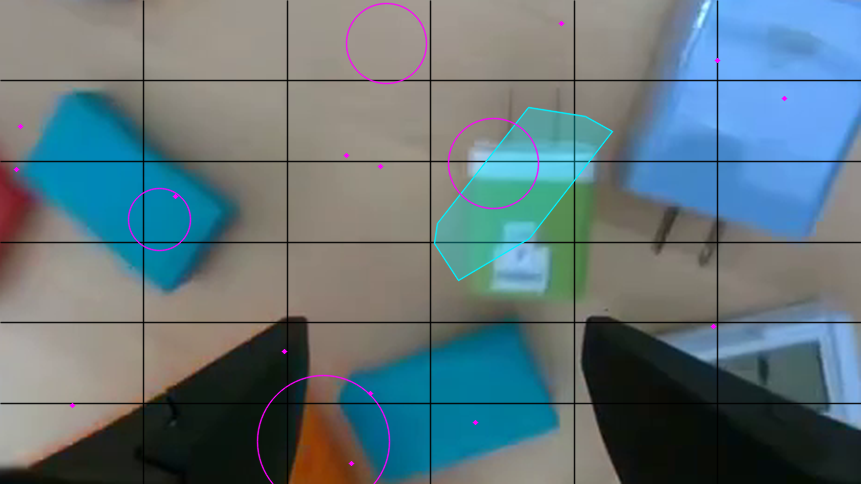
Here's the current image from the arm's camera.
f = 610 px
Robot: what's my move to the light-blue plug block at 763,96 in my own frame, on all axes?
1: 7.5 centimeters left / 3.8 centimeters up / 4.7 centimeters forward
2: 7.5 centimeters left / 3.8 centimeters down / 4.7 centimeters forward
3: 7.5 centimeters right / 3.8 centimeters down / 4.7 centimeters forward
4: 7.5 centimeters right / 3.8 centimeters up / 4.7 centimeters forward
4: 7.5 centimeters right / 3.8 centimeters up / 4.7 centimeters forward
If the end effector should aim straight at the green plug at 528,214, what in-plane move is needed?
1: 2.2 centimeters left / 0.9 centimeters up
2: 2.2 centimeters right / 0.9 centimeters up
2: 2.2 centimeters right / 0.9 centimeters up
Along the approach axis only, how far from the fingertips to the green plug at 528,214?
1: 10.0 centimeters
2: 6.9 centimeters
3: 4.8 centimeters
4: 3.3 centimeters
3: 4.8 centimeters
